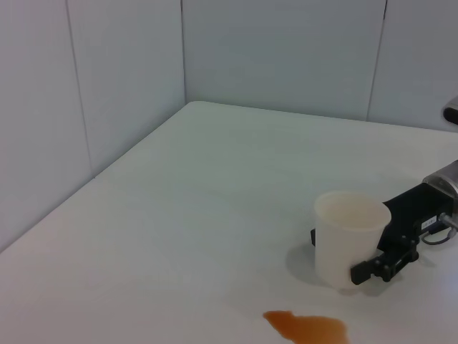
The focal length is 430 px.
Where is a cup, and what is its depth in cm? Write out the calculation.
Position in the image: (352, 221)
Opposite edges: (322, 279), (360, 193)
Size in the image = sqrt((360 - 322)**2 + (279 - 193)**2) = 94 px
Physical size ~ 9.9 cm
Distance = focal length * physical size / size in the image = 430 * 9.9 / 94 = 45.3 cm
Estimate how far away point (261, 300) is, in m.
0.432
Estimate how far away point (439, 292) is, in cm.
45.5
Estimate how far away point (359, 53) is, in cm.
81.8
